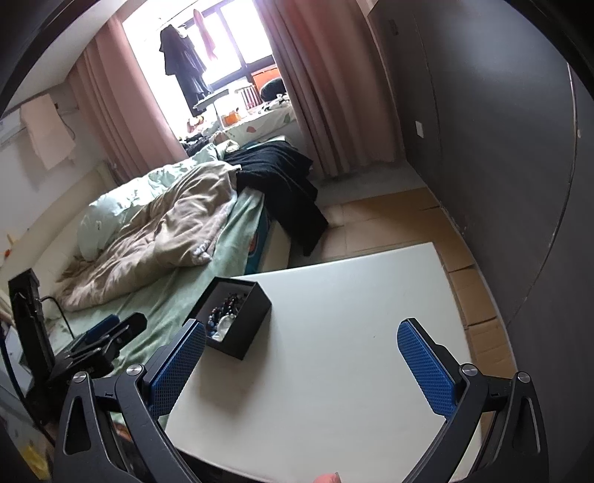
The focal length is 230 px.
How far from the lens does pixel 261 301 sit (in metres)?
0.362

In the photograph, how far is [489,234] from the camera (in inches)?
23.65

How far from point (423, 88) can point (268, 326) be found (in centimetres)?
116.1

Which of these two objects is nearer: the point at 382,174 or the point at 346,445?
the point at 346,445

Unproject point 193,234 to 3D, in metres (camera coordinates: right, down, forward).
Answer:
(-0.317, -0.064, 0.630)

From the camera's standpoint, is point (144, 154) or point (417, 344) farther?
point (144, 154)

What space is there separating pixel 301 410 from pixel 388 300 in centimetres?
19.3

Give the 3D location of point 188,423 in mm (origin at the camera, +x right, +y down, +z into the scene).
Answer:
(-171, 257, 249)

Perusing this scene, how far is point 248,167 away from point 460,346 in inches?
36.56

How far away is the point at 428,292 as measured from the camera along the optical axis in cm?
28.8

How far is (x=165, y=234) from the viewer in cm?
63.0

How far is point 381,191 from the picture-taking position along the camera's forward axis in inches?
52.36

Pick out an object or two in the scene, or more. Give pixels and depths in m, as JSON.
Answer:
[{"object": "bare tabletop", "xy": [353, 334], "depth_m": 0.294}, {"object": "box", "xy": [238, 320], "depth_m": 0.313}]

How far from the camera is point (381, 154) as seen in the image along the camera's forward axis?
1.469 metres

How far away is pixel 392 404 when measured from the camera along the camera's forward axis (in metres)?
0.205

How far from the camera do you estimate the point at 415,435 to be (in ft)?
0.543

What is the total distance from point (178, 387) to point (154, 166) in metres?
2.221

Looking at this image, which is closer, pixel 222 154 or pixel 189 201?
pixel 189 201
